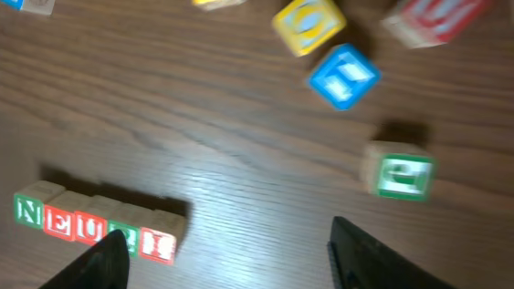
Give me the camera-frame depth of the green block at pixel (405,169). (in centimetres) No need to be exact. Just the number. 19
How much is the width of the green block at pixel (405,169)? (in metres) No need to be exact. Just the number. 0.03
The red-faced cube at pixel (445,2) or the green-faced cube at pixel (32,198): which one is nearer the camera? red-faced cube
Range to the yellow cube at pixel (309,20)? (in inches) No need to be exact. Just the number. 7
